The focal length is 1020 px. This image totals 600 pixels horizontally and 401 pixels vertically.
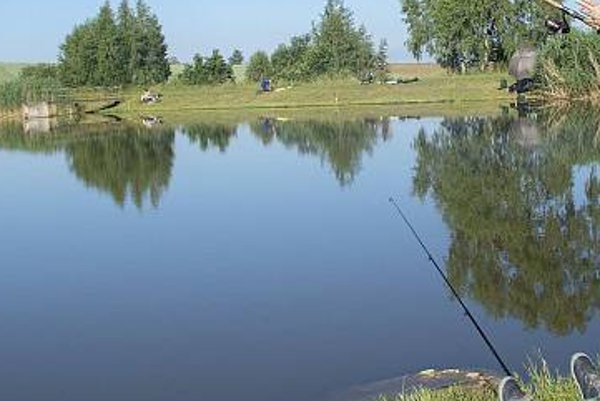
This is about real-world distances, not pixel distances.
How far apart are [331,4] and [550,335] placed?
44.9 meters

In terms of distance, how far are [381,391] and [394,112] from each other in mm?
31440

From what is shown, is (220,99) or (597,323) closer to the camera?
(597,323)

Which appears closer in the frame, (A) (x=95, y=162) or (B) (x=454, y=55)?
(A) (x=95, y=162)

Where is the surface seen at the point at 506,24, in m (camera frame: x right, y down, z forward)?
(9.39, -8.03, 45.56)

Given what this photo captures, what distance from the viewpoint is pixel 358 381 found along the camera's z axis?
6979 millimetres

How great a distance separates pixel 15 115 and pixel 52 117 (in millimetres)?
1847

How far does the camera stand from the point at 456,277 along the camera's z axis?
9579mm

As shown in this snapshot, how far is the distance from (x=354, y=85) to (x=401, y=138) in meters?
23.5

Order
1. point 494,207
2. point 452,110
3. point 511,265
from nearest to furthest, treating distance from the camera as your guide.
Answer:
point 511,265, point 494,207, point 452,110

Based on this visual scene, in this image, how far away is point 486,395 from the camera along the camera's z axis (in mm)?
6110

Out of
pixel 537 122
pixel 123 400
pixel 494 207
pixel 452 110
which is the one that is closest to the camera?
pixel 123 400

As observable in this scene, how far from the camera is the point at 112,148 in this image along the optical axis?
27211mm

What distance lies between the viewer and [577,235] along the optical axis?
36.7ft

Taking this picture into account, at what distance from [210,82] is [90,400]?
1842 inches

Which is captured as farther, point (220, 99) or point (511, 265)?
point (220, 99)

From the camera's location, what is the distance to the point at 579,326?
25.2 feet

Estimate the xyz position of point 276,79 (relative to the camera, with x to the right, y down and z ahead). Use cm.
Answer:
(-118, -622, 5236)

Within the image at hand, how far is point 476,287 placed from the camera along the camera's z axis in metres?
9.16

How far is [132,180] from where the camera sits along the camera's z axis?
19.7 metres

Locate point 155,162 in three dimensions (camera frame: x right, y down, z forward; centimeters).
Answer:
(-318, -87, 2307)

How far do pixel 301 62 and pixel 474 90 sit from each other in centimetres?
1314

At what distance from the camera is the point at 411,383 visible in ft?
22.0
